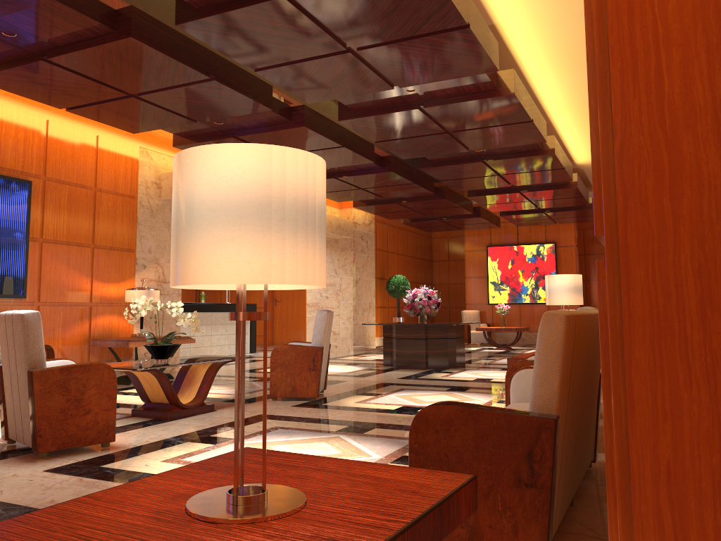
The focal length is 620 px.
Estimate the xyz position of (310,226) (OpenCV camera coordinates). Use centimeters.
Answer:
(-10, -4, 129)

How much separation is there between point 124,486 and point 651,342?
120cm

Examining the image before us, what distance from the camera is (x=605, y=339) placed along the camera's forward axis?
4.12ft

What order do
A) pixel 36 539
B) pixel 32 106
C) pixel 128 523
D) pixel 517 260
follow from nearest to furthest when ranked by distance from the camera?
pixel 36 539, pixel 128 523, pixel 32 106, pixel 517 260

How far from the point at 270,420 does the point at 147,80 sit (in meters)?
3.58

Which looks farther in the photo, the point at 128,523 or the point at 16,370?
the point at 16,370

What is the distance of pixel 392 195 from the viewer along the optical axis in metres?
12.6

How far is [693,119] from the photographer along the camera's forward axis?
1156 millimetres

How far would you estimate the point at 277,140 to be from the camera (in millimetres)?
8547

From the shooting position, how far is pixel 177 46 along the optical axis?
230 inches

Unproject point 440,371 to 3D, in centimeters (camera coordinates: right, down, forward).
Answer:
(126, 198, 980)

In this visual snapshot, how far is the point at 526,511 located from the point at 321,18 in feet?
13.3

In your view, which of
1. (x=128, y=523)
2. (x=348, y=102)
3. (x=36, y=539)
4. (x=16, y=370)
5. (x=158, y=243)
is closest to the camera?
(x=36, y=539)

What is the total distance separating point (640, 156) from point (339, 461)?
3.56ft

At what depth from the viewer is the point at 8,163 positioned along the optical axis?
297 inches

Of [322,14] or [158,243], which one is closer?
[322,14]

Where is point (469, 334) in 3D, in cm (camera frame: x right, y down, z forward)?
(306, 248, 1745)

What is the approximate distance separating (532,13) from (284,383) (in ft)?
15.9

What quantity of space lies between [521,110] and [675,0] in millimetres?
6370

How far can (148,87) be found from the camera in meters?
6.52

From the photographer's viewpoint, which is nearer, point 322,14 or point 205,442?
point 205,442

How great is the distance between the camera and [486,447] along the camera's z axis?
7.48ft

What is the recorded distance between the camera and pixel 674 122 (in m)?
1.17
